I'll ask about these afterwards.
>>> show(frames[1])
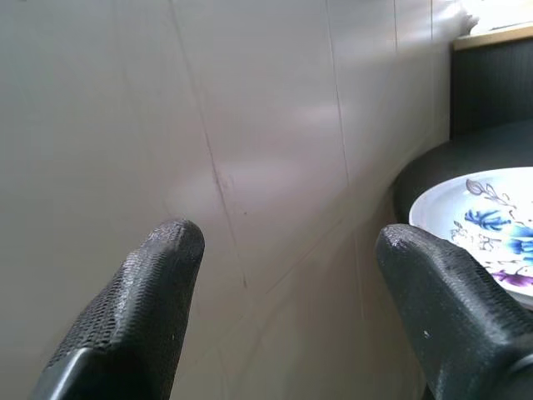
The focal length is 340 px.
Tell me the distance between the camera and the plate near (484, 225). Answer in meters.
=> 0.340
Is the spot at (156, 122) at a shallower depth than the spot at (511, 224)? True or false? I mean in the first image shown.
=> true
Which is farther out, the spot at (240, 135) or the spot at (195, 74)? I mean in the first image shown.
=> spot at (240, 135)
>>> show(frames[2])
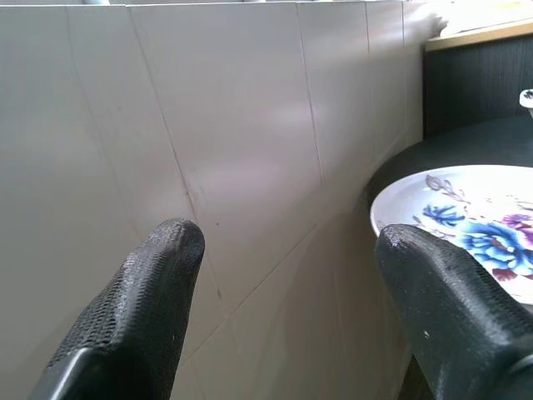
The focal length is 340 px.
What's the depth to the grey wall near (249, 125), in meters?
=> 0.308
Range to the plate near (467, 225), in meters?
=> 0.350
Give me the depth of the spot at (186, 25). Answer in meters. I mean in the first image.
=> 0.210
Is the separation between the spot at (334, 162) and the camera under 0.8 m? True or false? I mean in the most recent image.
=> true
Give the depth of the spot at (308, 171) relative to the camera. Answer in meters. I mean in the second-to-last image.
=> 0.342
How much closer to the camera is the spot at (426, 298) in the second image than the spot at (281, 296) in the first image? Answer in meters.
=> 0.255
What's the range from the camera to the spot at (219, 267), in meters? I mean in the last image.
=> 0.299
